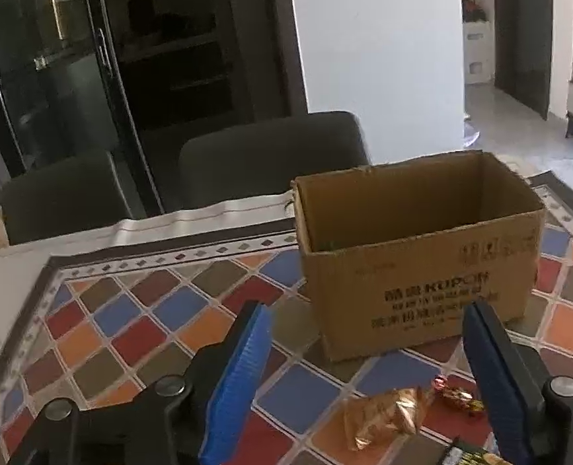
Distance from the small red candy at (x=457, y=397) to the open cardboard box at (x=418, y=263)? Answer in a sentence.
The straight-line distance between the open cardboard box at (x=418, y=263) and the small red candy at (x=457, y=397) is 0.135 m.

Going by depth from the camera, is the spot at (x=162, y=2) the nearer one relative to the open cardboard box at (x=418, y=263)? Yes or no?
no

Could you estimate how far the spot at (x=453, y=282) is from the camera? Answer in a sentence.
The camera is separated from the spot at (x=453, y=282) by 0.352 m.

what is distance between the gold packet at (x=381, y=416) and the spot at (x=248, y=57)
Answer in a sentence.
Measured in 3D, the distance from the gold packet at (x=381, y=416) to the spot at (x=248, y=57) is 1.476 m.

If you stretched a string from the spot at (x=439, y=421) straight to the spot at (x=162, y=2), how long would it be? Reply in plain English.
Straight-line distance, the spot at (x=439, y=421) to the spot at (x=162, y=2): 3.212 m.

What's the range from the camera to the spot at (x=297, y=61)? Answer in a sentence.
The picture puts the spot at (x=297, y=61) at a depth of 1.312 m.

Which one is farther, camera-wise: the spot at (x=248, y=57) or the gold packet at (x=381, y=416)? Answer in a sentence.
Depth comparison of the spot at (x=248, y=57) and the gold packet at (x=381, y=416): the farther is the spot at (x=248, y=57).

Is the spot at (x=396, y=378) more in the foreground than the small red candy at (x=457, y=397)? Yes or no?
no

